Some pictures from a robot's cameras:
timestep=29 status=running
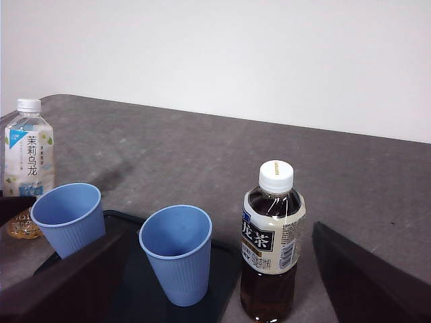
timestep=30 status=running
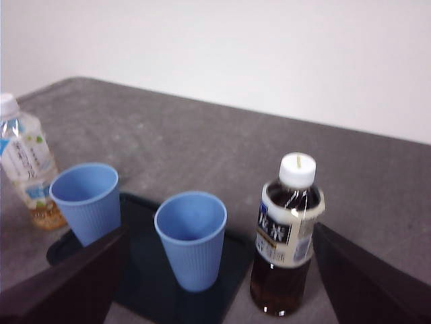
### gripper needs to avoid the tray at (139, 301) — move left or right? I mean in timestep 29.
right

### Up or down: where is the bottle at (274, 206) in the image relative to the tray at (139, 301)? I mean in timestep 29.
up

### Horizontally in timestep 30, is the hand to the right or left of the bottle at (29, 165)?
right

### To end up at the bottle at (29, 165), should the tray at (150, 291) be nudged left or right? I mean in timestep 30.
left

